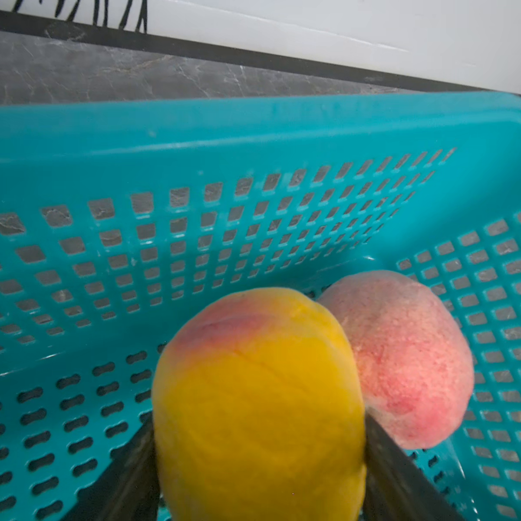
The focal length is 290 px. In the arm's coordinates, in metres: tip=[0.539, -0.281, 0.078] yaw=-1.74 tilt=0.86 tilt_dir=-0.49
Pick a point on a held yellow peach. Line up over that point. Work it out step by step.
Held yellow peach: at (258, 383)
Spot straight below the gripper: (258, 428)
Offset right in the picture ≈ -0.009 m
Offset up in the picture ≈ 0.014 m
Picture right, in the arm's axes = (cos(yaw), sin(yaw)) = (cos(-1.74), sin(-1.74)) = (-0.168, -0.986)
Picture up, in the arm's axes = (-sin(yaw), cos(yaw)) = (0.986, -0.168)
Move = offset right * picture right + offset up * picture up = -0.009 * (-0.168, -0.986) + 0.014 * (0.986, -0.168) = (0.015, 0.007) m
Goal = tip + move = (0.539, -0.281) + (0.015, 0.007) = (0.554, -0.274) m
Length of the move = sqrt(0.015^2 + 0.007^2) = 0.017 m
Lined up already (within 0.02 m)? 0.017 < 0.02, so yes
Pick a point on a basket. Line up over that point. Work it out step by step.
Basket: at (249, 121)
Spot straight below the gripper: (258, 428)
Offset right in the picture ≈ -0.016 m
Offset up in the picture ≈ 0.078 m
Picture right, in the arm's axes = (cos(yaw), sin(yaw)) = (cos(-1.74), sin(-1.74)) = (-0.168, -0.986)
Picture up, in the arm's axes = (-sin(yaw), cos(yaw)) = (0.986, -0.168)
Move = offset right * picture right + offset up * picture up = -0.016 * (-0.168, -0.986) + 0.078 * (0.986, -0.168) = (0.080, 0.003) m
Goal = tip + move = (0.539, -0.281) + (0.080, 0.003) = (0.619, -0.278) m
Length of the move = sqrt(0.080^2 + 0.003^2) = 0.080 m
Lined up already (within 0.02 m)? 0.080 >= 0.02, so no
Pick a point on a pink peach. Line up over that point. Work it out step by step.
Pink peach: at (417, 361)
Spot straight below the gripper: (258, 428)
Offset right in the picture ≈ 0.067 m
Offset up in the picture ≈ 0.020 m
Picture right, in the arm's axes = (cos(yaw), sin(yaw)) = (cos(-1.74), sin(-1.74)) = (-0.168, -0.986)
Picture up, in the arm's axes = (-sin(yaw), cos(yaw)) = (0.986, -0.168)
Move = offset right * picture right + offset up * picture up = 0.067 * (-0.168, -0.986) + 0.020 * (0.986, -0.168) = (0.008, -0.069) m
Goal = tip + move = (0.539, -0.281) + (0.008, -0.069) = (0.547, -0.350) m
Length of the move = sqrt(0.008^2 + (-0.069)^2) = 0.069 m
Lined up already (within 0.02 m)? 0.069 >= 0.02, so no
